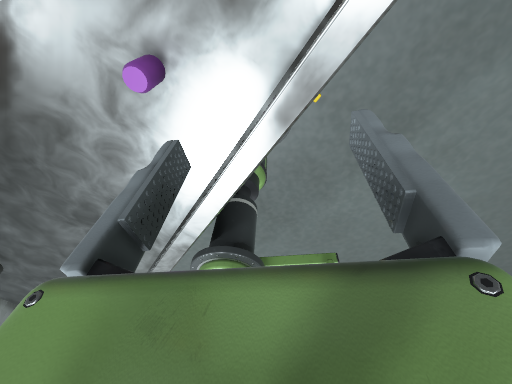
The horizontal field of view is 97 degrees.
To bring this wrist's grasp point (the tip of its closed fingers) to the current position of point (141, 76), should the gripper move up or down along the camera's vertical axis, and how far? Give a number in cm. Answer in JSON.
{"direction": "up", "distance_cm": 9.1}

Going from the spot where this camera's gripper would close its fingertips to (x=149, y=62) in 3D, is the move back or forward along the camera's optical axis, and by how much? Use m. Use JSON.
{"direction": "forward", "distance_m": 0.108}

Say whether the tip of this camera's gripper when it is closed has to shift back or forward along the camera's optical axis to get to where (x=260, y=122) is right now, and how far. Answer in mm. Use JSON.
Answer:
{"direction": "forward", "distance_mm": 134}

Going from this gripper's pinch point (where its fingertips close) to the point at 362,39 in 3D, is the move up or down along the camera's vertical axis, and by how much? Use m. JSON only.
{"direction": "up", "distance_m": 0.115}

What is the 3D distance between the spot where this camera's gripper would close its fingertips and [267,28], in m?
0.18

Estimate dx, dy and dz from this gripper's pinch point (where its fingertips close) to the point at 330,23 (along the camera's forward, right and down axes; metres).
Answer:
(0.068, 0.065, -0.125)

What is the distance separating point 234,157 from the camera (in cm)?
31.2

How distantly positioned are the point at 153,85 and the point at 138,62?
0.081 feet

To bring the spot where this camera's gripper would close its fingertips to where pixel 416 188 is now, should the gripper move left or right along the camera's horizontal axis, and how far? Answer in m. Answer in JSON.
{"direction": "right", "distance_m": 0.048}

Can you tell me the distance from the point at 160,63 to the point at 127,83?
0.160 feet

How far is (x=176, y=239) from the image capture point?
0.44m

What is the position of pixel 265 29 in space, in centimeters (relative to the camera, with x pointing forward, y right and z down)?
(24.5, 1.0, -17.5)

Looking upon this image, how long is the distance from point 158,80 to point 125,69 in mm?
36

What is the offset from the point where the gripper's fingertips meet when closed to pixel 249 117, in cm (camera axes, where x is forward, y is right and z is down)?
(16.7, -1.3, -7.0)

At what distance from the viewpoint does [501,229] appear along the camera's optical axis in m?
1.68

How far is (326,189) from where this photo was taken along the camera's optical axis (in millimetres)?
1535

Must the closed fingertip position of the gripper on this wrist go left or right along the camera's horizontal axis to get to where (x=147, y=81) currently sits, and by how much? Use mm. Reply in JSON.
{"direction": "left", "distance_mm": 120}

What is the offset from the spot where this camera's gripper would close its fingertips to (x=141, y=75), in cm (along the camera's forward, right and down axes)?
(9.6, -12.5, -9.2)

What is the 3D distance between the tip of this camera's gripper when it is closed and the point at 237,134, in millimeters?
194

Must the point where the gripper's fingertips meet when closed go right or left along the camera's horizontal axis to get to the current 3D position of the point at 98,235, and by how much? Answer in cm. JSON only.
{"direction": "left", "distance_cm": 6.4}
